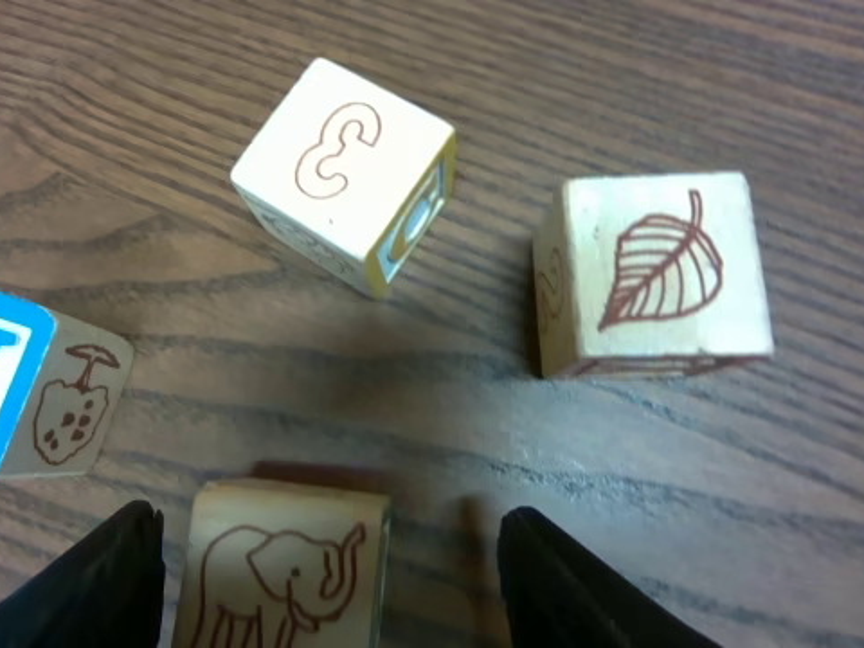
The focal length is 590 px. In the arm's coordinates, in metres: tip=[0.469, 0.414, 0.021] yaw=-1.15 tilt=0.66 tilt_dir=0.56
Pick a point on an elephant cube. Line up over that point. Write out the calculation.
Elephant cube: pixel (285, 567)
Where the gripper would land: (344, 535)
Error right in the picture ~ -0.008 m
Error up in the picture ~ -0.004 m
Picture right, in the arm's axes = (cos(yaw), sin(yaw)) = (cos(-1.15), sin(-1.15)) = (0.408, -0.913)
Picture up, in the arm's axes = (-sin(yaw), cos(yaw)) = (0.913, 0.408)
Move = error right * picture right + error up * picture up = -0.008 * (0.408, -0.913) + (-0.004) * (0.913, 0.408) = (-0.007, 0.006) m
New position = tip + move = (0.469, 0.414) + (-0.007, 0.006) = (0.462, 0.420) m
Distance to move = sqrt((-0.007)**2 + 0.006**2) = 0.009 m
Lined up already (within 0.02 m)? 0.009 < 0.02, so yes
